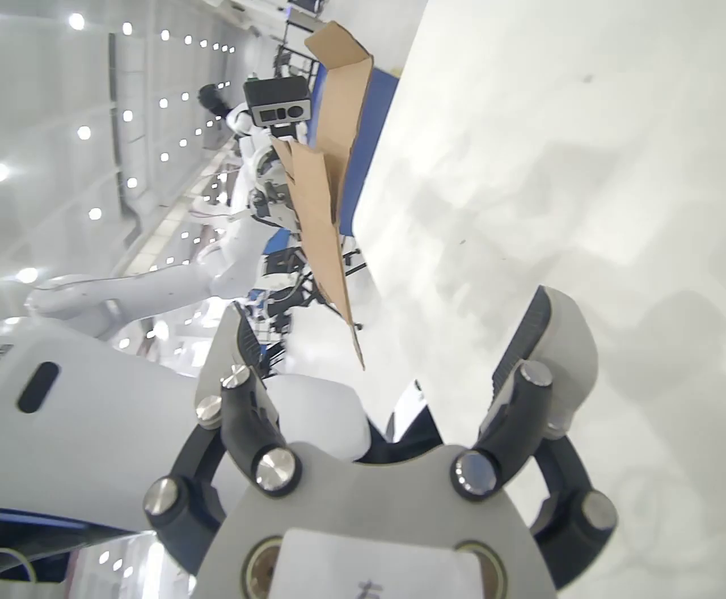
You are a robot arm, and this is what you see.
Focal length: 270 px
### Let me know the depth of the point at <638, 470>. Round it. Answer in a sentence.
The point at <638, 470> has a depth from the camera of 17 centimetres.

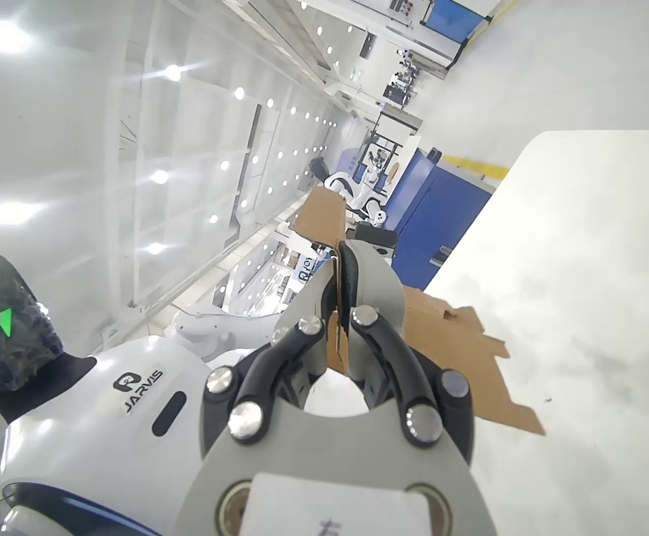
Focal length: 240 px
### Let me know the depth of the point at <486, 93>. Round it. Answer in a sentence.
The point at <486, 93> has a depth from the camera of 296 centimetres.

